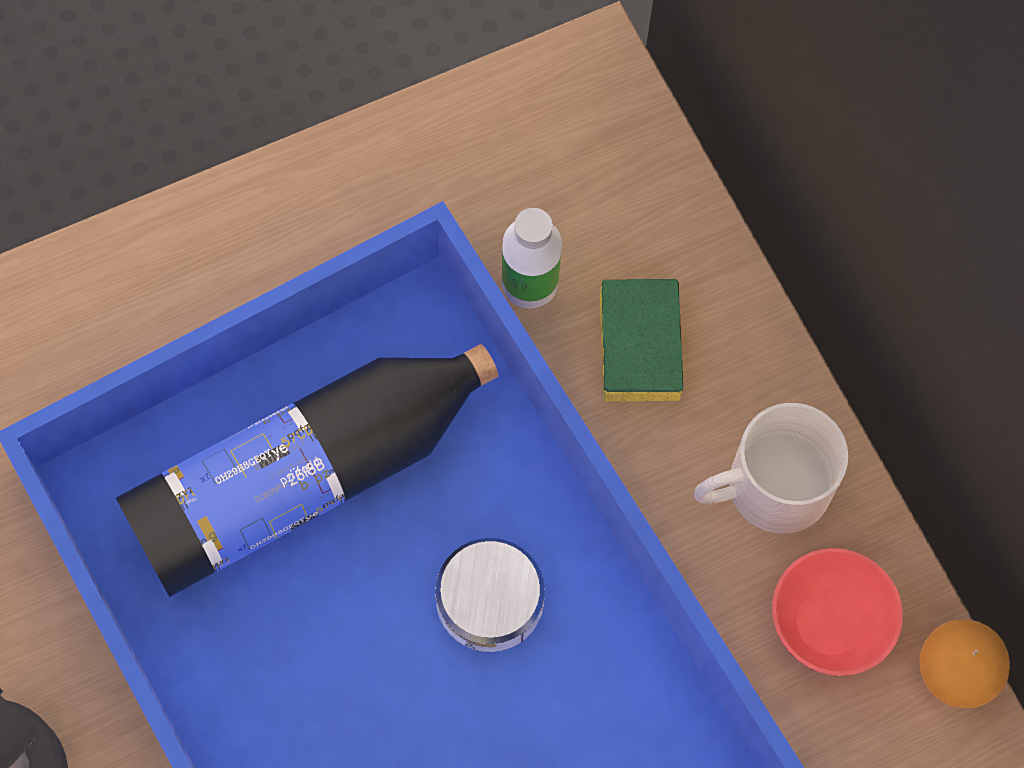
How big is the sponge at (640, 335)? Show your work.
Actual size ≈ 10.3 cm
Edges: (639, 279), (643, 400)
Size in the image = √((643 - 639)² + (400 - 279)²) = 121 px
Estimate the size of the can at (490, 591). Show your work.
Actual size ≈ 8.8 cm
Edges: (490, 538), (490, 651)
Size in the image = 651 - 538 = 113 px
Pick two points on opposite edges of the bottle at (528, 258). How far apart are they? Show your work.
Actual size ≈ 4.7 cm
Edges: (502, 258), (560, 258)
Size in the image = 560 - 502 = 58 px
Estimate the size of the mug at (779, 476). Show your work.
Actual size ≈ 10.6 cm
Edges: (745, 518), (828, 417)
Size in the image = √((828 - 745)² + (518 - 417)²) = 131 px
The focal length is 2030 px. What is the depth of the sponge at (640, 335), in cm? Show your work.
Distance from the camera = focal length × actual size / size in the image = 2030 × 10.3 / 121 = 172.8 cm
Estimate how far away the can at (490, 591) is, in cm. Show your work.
Distance from the camera = focal length × actual size / size in the image = 2030 × 8.8 / 113 = 158.1 cm
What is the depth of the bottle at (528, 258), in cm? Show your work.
Distance from the camera = focal length × actual size / size in the image = 2030 × 4.7 / 58 = 164.5 cm
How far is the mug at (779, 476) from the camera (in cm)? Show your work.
Distance from the camera = focal length × actual size / size in the image = 2030 × 10.6 / 131 = 164.3 cm
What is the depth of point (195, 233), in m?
1.72
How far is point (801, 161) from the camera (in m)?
1.68
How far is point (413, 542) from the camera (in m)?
1.62
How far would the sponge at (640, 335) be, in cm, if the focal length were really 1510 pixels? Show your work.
Distance from the camera = focal length × actual size / size in the image = 1510 × 10.3 / 121 = 128.5 cm
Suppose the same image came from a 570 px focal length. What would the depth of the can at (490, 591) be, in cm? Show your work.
Distance from the camera = focal length × actual size / size in the image = 570 × 8.8 / 113 = 44.4 cm
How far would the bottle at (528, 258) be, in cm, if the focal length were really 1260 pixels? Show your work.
Distance from the camera = focal length × actual size / size in the image = 1260 × 4.7 / 58 = 102.1 cm
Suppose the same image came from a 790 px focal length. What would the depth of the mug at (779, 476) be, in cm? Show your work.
Distance from the camera = focal length × actual size / size in the image = 790 × 10.6 / 131 = 63.9 cm
